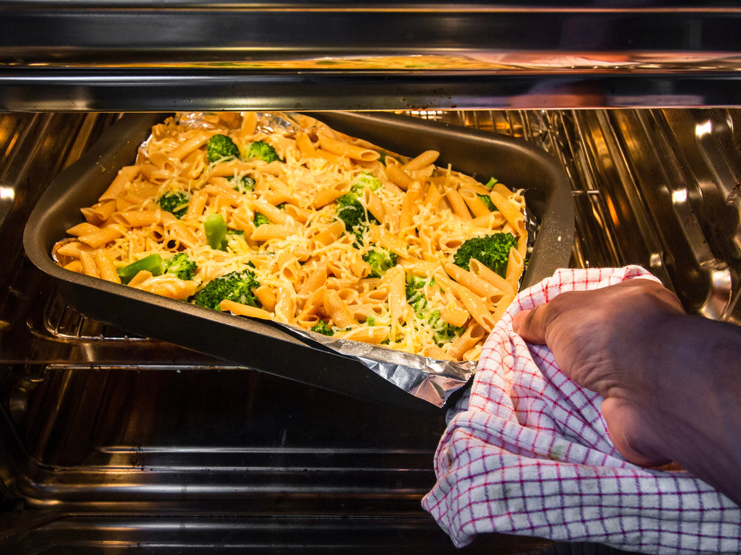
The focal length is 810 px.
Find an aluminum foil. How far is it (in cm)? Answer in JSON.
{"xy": [399, 366], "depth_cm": 50.5}
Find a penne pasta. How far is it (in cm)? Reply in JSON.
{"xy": [306, 232], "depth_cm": 64.6}
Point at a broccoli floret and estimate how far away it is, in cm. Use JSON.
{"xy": [357, 207], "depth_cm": 65.8}
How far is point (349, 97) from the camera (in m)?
0.451
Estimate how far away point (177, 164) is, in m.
0.698
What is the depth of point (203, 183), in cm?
69.5
